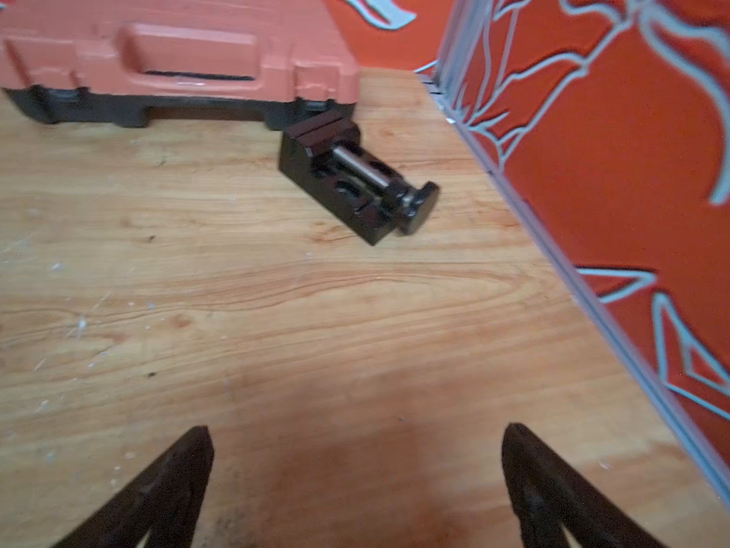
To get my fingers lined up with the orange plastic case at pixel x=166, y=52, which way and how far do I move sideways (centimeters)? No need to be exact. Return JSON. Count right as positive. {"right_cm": -17}
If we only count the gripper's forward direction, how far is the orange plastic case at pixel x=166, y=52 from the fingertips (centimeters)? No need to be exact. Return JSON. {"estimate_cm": 25}
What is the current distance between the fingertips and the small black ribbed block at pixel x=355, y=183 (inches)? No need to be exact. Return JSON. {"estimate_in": 7}
